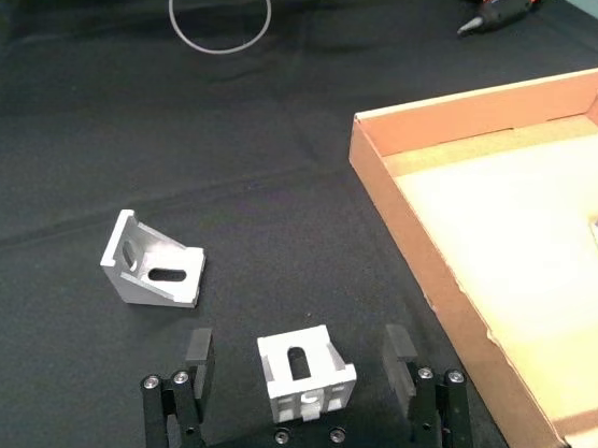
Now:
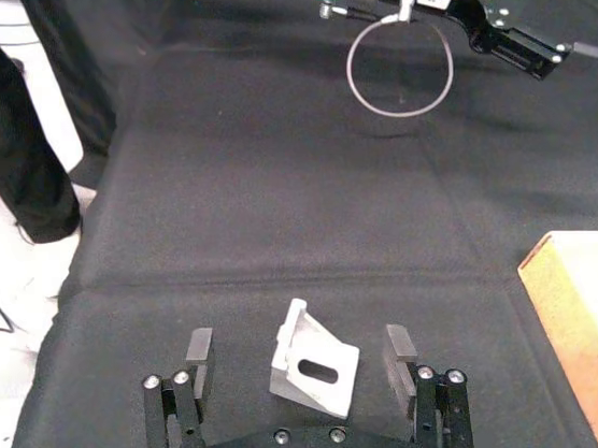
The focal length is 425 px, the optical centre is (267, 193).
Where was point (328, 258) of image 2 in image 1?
[180, 187]
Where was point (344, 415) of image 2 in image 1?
[193, 304]
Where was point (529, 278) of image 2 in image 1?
[356, 162]
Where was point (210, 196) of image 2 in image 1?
[66, 160]
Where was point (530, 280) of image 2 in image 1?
[357, 163]
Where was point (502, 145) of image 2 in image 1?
[338, 65]
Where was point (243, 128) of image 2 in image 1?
[97, 97]
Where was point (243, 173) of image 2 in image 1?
[98, 134]
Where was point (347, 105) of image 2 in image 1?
[196, 59]
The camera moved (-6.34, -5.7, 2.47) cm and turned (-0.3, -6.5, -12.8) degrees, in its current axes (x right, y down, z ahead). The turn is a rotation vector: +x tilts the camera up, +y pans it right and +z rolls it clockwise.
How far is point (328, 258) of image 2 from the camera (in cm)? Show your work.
Match in image 1: (180, 187)
Lens distortion: small
Corrected for the turn = (180, 187) rotated by (0.3, 6.5, 12.8) degrees = (233, 171)
Shift in x = 233 - 328 = -95 px
Pixels from centre = 233 - 267 = -34 px
Depth = (focal length · move right - pixels from centre · move ahead) / shift = (425 · (-6.34) - (-34) · 2.47) / (-95) = (-2694.5 - (-83.98)) / (-95) = -2610.52 / (-95) = 27.5 cm
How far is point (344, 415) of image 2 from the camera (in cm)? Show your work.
Match in image 1: (193, 304)
Lens distortion: small
Corrected for the turn = (193, 304) rotated by (0.3, 6.5, 12.8) degrees = (220, 286)
Shift in y = 286 - 415 = -129 px
Pixels from centre = 286 - 193 = 93 px
Depth = (focal length · move down - pixels from centre · move ahead) / shift = (425 · (-5.7) - 93 · 2.47) / (-129) = (-2422.5 - 229.71) / (-129) = -2652.21 / (-129) = 20.6 cm
